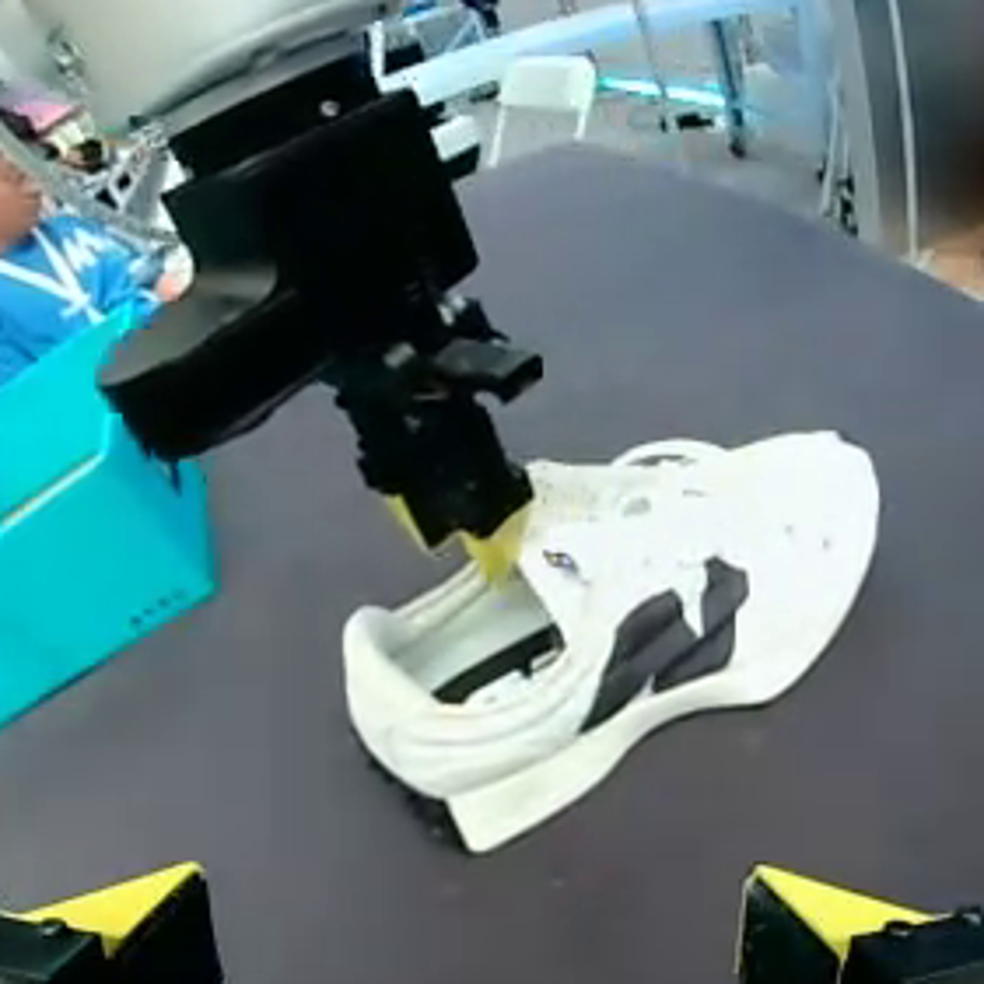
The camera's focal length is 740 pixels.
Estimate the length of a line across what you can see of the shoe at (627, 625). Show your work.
True span ≈ 12.8 cm
Edge pixels: (542, 465), (677, 718)
Span in pixels = √((677 - 542)² + (718 - 465)²) = 287 px
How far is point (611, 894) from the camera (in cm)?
30.2
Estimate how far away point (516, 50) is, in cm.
180.7
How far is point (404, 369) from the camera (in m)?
0.21
